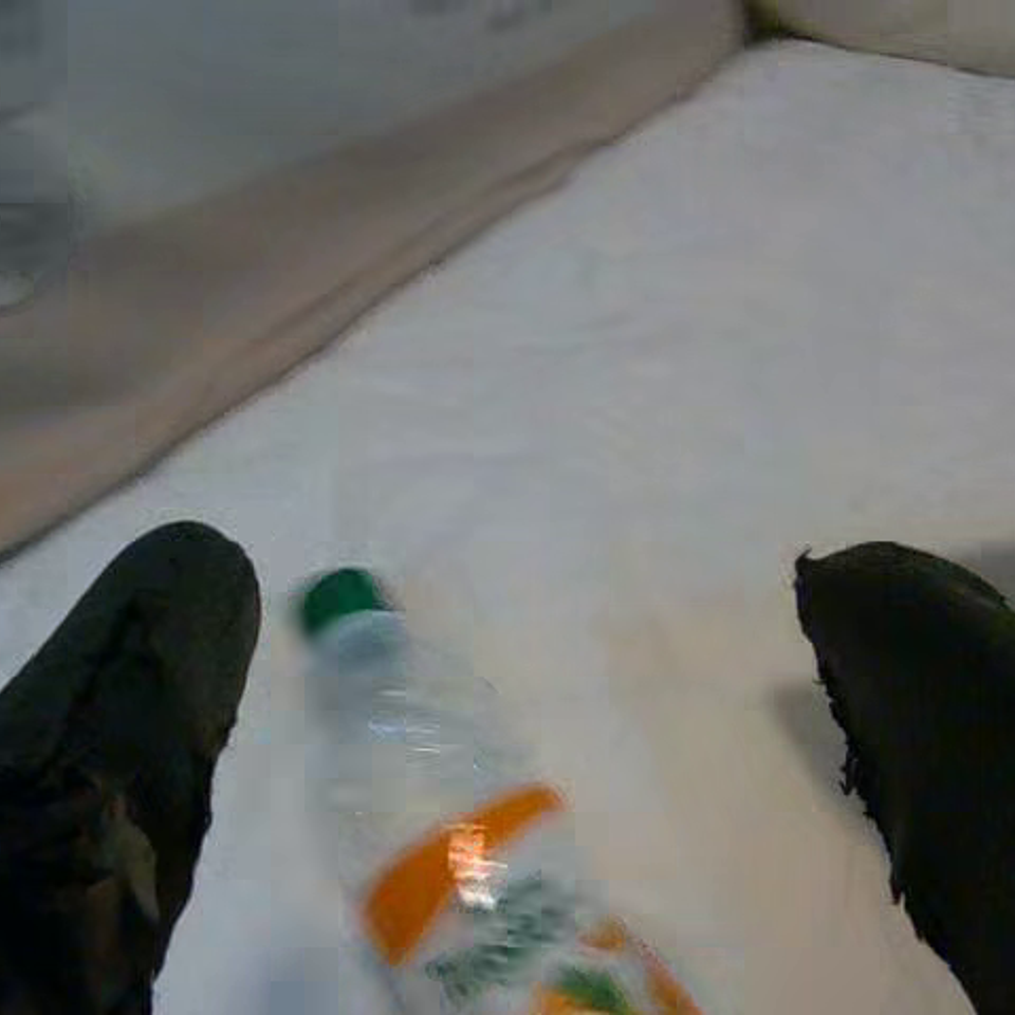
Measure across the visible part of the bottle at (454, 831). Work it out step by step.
True size ≈ 5.2 cm
Opposite edges: (354, 897), (536, 779)
Size in pixels = √((536 - 354)² + (897 - 779)²) = 217 px
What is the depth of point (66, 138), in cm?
34.4
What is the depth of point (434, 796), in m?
0.202
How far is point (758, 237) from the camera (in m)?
0.534
